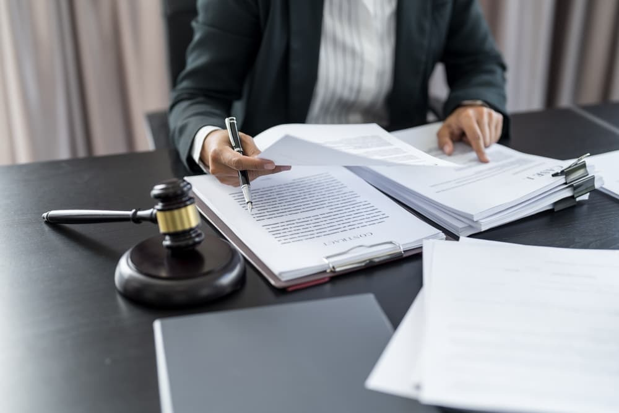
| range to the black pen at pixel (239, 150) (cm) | 103.1 |
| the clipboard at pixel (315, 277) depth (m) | 0.850 |
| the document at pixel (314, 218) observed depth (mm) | 950 |
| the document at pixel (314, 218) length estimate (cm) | 27.5 |
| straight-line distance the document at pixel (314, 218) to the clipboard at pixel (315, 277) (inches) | 4.5 |
